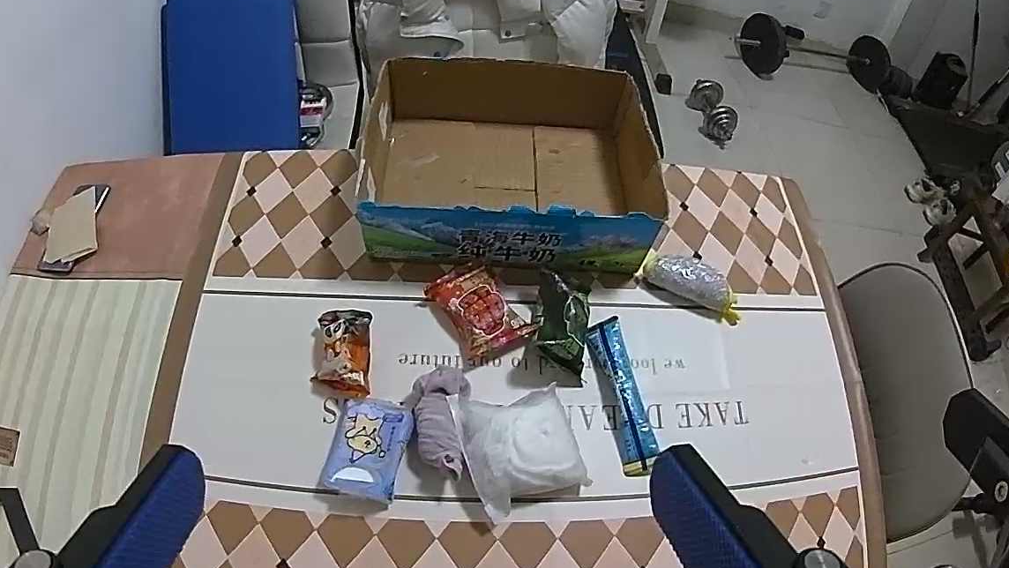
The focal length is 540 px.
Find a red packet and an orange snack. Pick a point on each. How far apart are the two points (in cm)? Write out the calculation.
Red packet: pixel (481, 308), depth: about 55.9 cm
Orange snack: pixel (346, 352), depth: about 52.6 cm
Gap across the image: about 14.1 cm
Depth gap = 55.9 - 52.6 = 3.3 cm
Distance = sqrt(gap across the image^2 + depth gap^2) = sqrt(14.1^2 + 3.3^2) = 14.5 cm
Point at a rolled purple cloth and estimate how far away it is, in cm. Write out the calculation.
Location: (441, 418)
Edges: (431, 466), (438, 369)
Size in pixels = sqrt((438 - 431)^2 + (466 - 369)^2) = 97 px
Physical size: about 9.2 cm
Depth = focal length * physical size / size in pixels = 540 * 9.2 / 97 = 51.2 cm
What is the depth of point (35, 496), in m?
0.472
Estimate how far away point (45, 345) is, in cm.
57.0
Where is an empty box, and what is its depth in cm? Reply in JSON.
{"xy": [511, 171], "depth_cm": 68.1}
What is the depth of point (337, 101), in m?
1.201
